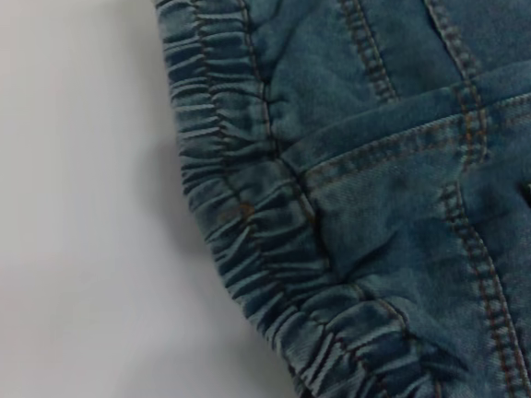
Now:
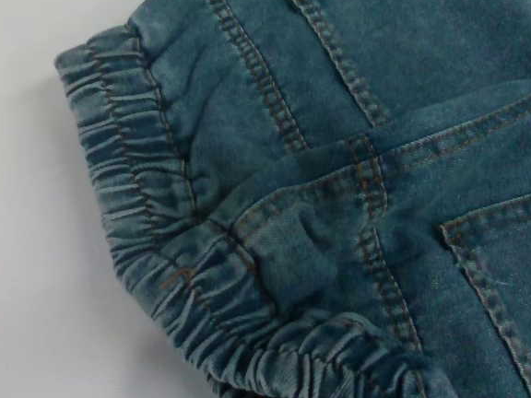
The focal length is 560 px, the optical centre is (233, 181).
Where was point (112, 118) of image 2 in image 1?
[197, 36]
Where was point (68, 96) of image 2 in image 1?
[158, 8]
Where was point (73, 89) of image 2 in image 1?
[163, 2]
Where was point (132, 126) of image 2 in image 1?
[215, 46]
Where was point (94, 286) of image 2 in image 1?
[163, 199]
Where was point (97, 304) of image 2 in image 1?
[164, 217]
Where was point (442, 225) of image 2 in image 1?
[530, 184]
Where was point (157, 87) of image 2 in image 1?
[245, 8]
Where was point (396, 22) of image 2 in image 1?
out of view
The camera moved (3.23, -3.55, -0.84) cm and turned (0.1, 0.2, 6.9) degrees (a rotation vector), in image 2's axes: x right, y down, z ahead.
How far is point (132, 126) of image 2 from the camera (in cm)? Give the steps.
Match in image 1: (215, 46)
Lens distortion: small
Corrected for the turn = (215, 46) rotated by (-0.1, -0.2, -6.9) degrees = (197, 50)
Disparity in y = 50 − 126 = -76 px
Pixels from centre = 50 − 181 = -131 px
Depth = (focal length × move down − pixels from centre × move ahead) / disparity = (560 × (-3.55) − (-131) × (-0.84)) / (-76) = (-1988 − 110.04) / (-76) = -2098.04 / (-76) = 27.6 cm
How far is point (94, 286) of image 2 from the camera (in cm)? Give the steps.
Match in image 1: (163, 199)
Lens distortion: small
Corrected for the turn = (163, 199) rotated by (-0.1, -0.2, -6.9) degrees = (164, 208)
Disparity in y = 208 − 286 = -78 px
Pixels from centre = 208 − 181 = 27 px
Depth = (focal length × move down − pixels from centre × move ahead) / disparity = (560 × (-3.55) − 27 × (-0.84)) / (-78) = (-1988 − (-22.68)) / (-78) = -1965.32 / (-78) = 25.2 cm
